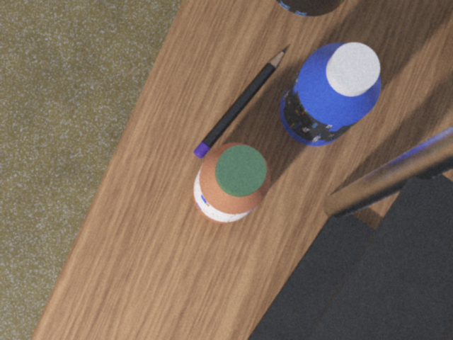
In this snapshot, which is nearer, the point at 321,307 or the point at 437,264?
the point at 437,264

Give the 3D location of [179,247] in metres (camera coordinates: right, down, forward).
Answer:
(-0.033, 0.054, 0.644)

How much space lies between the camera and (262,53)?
2.203 ft

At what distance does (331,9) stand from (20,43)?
0.916 meters

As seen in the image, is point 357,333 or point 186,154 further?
point 186,154

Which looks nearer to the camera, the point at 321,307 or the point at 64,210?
the point at 321,307

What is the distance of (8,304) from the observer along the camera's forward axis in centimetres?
142.1

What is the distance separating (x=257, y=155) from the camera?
0.550 metres

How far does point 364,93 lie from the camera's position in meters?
0.564

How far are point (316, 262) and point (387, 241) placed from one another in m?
0.192

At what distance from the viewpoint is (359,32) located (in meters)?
0.682

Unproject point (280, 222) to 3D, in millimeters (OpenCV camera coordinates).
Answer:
(39, 38, 654)

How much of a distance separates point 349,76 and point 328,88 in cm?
2.1

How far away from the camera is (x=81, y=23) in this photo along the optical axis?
1.499 m

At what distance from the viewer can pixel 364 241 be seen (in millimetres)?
646

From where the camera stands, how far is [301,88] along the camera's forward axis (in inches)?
22.94

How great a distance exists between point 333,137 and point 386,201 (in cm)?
6.7
